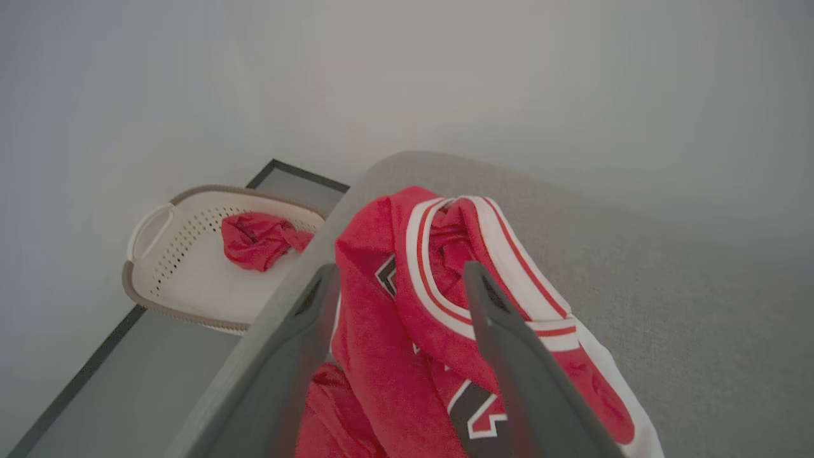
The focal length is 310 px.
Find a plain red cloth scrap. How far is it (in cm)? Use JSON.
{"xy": [258, 238], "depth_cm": 57.9}
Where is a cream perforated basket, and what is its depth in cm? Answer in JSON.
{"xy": [147, 298], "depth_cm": 47.5}
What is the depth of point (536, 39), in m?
0.37
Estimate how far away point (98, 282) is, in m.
0.50
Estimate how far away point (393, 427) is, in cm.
16.8
